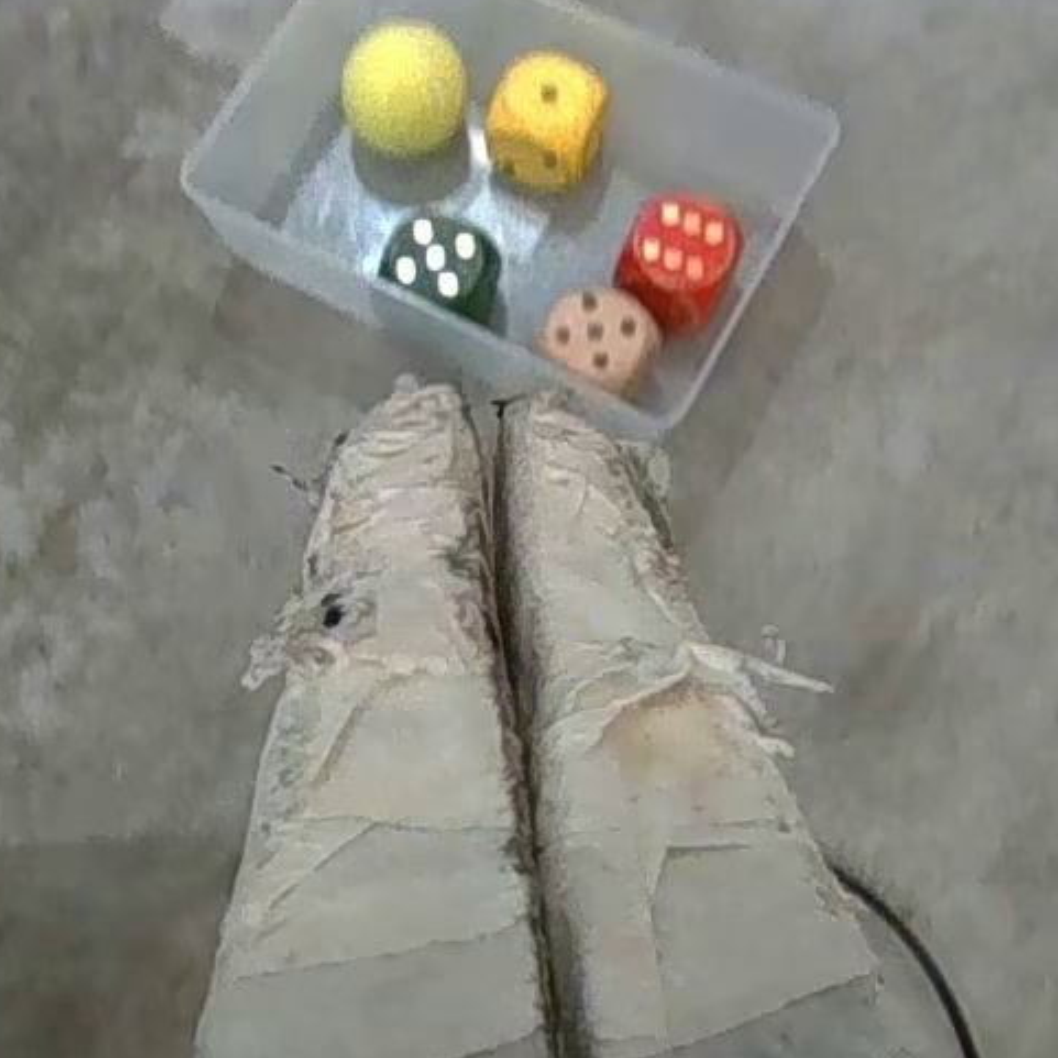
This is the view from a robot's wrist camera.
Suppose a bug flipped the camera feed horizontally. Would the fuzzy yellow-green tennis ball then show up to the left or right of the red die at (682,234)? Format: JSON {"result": "right"}
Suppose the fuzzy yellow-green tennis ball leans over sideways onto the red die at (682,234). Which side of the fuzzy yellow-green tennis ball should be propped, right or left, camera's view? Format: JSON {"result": "right"}
